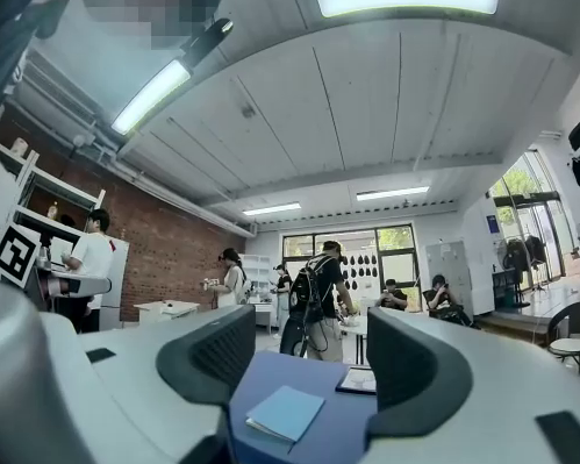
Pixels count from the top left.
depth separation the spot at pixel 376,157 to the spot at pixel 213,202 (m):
1.50
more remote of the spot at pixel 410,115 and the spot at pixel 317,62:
spot at pixel 410,115
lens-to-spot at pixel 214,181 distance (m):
3.41
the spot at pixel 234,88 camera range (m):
1.54
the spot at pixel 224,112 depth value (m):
1.85
